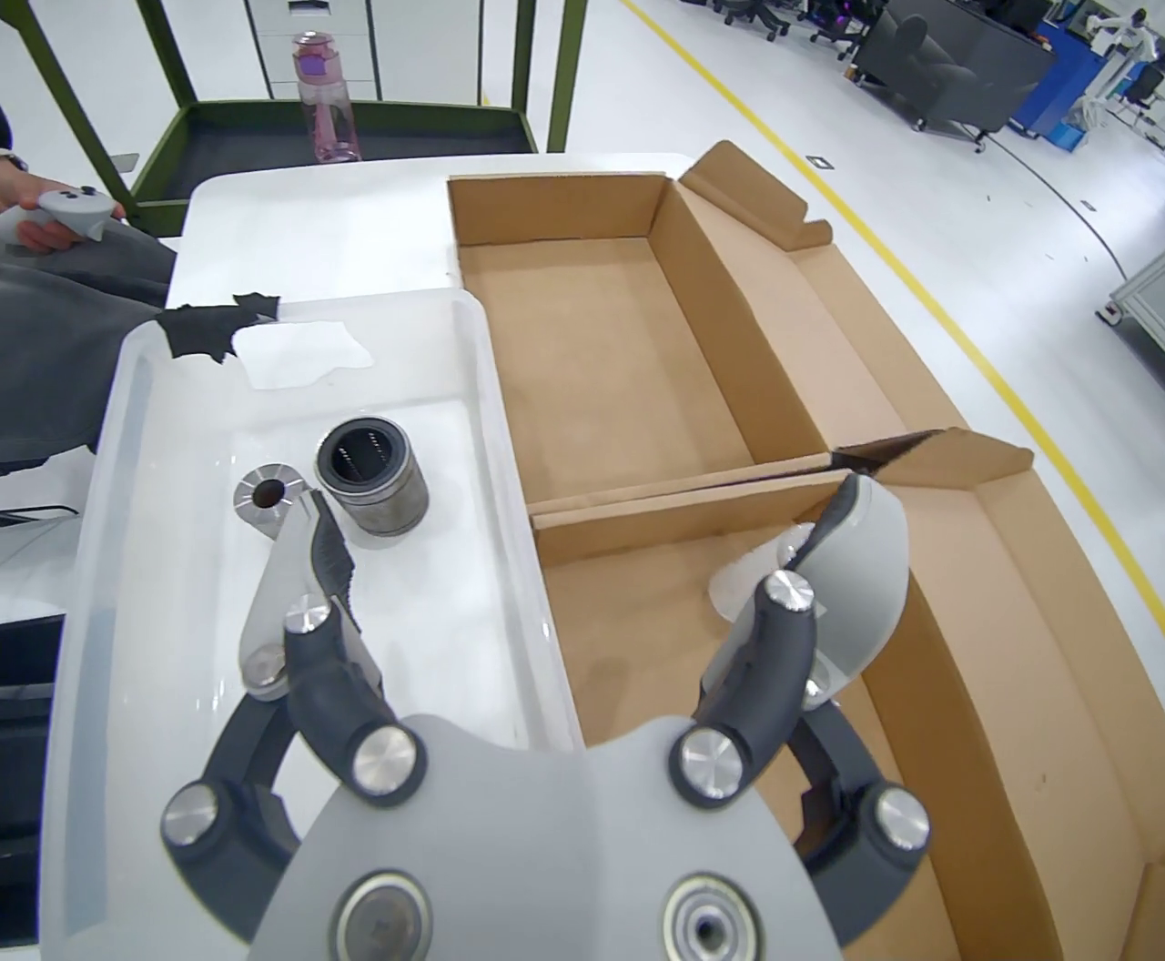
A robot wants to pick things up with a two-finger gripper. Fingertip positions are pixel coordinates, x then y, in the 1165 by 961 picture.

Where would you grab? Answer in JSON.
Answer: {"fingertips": [[316, 506], [430, 449]]}

